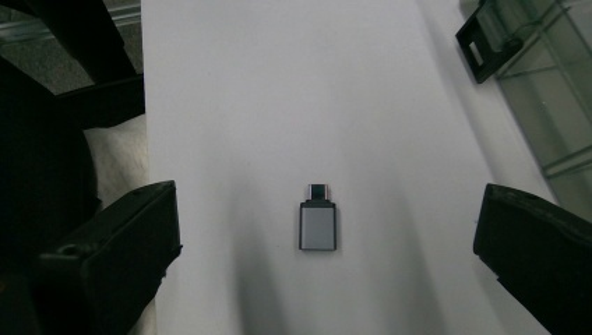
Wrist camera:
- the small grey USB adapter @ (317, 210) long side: 2.6 cm
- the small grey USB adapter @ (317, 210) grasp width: 1.4 cm
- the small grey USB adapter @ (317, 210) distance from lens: 12.1 cm
